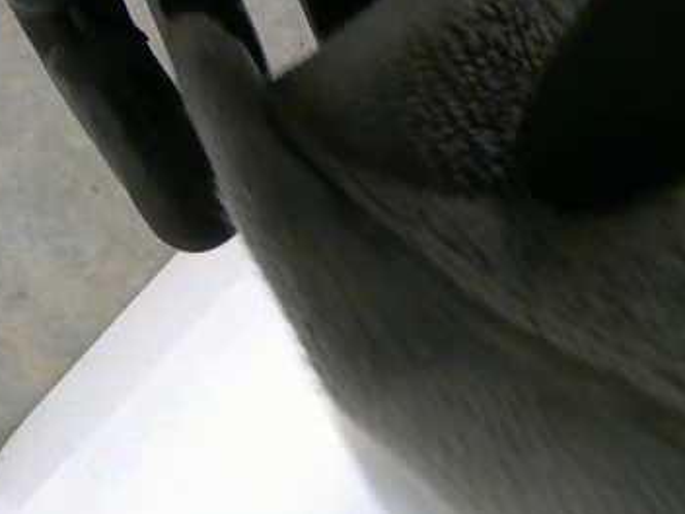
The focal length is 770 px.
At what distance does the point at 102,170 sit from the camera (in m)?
0.514

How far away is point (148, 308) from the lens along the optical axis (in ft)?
1.598

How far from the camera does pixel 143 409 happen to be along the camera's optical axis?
383 mm

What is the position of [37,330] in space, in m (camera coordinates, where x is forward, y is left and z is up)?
(0.530, 0.202, -0.048)

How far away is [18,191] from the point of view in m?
0.505

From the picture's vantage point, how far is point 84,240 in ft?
1.714

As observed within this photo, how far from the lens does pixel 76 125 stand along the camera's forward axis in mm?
503

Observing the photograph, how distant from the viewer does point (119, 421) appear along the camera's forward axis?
0.393 meters

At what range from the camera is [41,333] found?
1.741 feet

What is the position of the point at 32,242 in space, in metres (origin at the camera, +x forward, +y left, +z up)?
(0.515, 0.201, 0.010)

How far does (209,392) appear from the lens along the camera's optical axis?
1.140 feet
